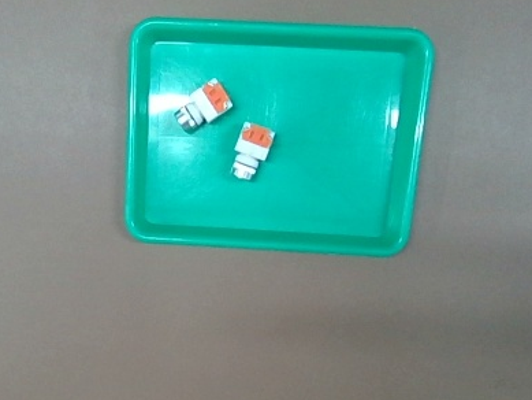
(1) Does the green tray at pixel x=279, y=234 measure less than 50 centimetres from side to side? Yes or no?
Solution: Yes.
